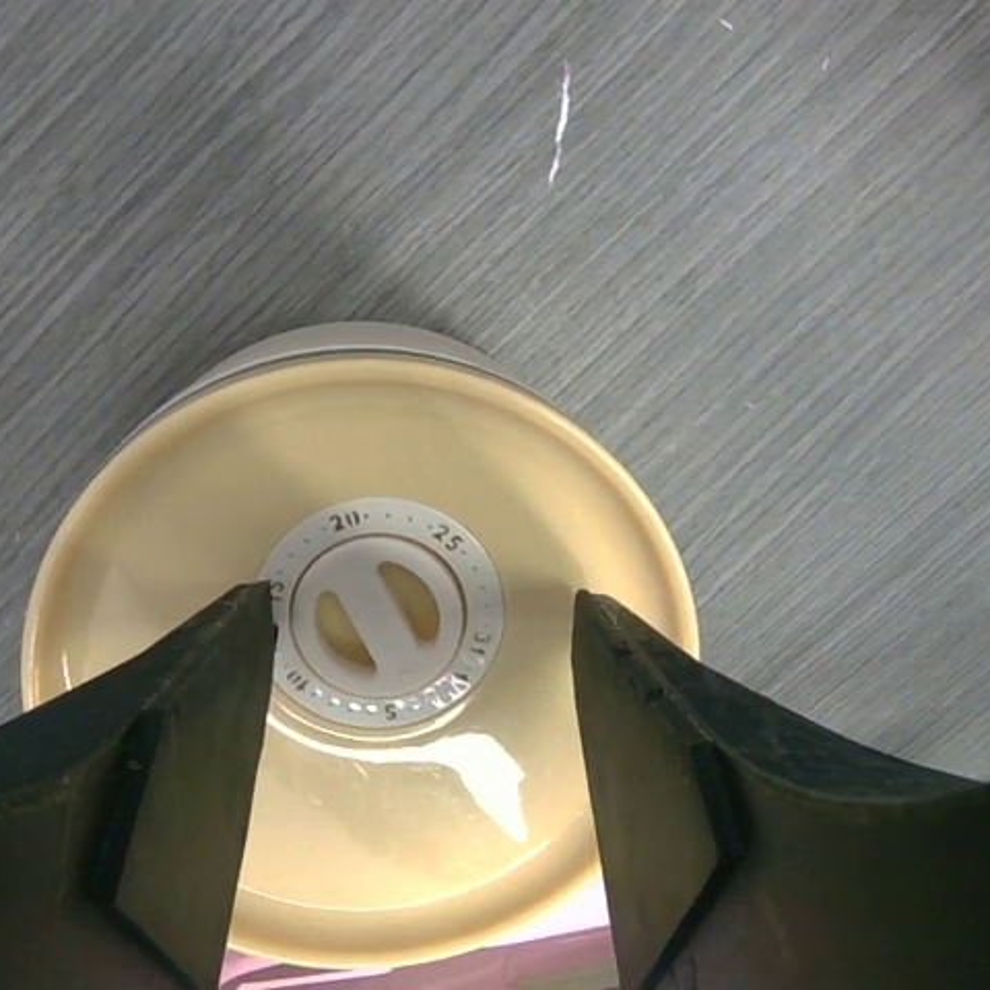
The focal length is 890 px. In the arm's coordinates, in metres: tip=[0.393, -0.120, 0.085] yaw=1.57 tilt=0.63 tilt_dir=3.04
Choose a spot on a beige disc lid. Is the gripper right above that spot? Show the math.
Beige disc lid: pixel (353, 473)
Spot straight below the gripper: (419, 606)
Error right in the image: about -0.010 m
Error up in the image: about 0.023 m
Image right, in the arm's axes = (cos(yaw), sin(yaw)) = (cos(1.57), sin(1.57)) = (0.001, 1.000)
Image up, in the arm's axes = (-sin(yaw), cos(yaw)) = (-1.000, 0.001)
Move = error right * image right + error up * image up = -0.010 * (0.001, 1.000) + 0.023 * (-1.000, 0.001) = (-0.023, -0.010) m
New position = tip + move = (0.393, -0.120) + (-0.023, -0.010) = (0.370, -0.130) m
Distance to move = sqrt((-0.023)^2 + (-0.010)^2) = 0.025 m
Lined up (within 0.02 m)? 0.025 >= 0.02, so no
